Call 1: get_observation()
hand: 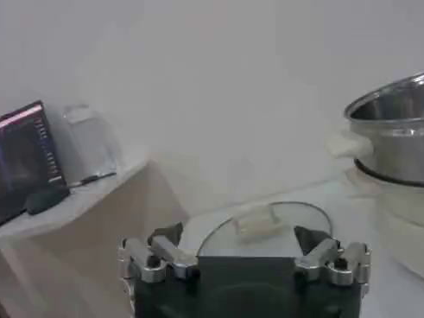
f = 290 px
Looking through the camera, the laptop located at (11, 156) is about 89.1 cm away.
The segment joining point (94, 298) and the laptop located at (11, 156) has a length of 59.9 cm.
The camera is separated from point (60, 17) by 77.3 cm.
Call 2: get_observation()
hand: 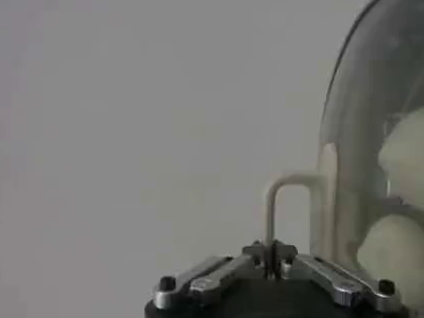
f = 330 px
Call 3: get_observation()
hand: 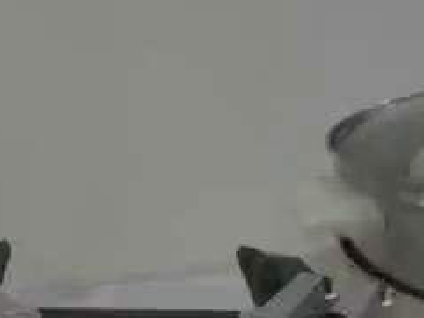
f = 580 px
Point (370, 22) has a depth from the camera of 70.8 cm.
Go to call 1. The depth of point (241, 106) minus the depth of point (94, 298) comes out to -37.2 cm.
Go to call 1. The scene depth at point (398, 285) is 36.4 cm.
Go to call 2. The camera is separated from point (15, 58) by 52.7 cm.
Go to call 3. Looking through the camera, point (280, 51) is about 71.6 cm away.
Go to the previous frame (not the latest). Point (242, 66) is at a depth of 51.6 cm.
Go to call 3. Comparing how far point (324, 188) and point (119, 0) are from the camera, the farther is point (119, 0).
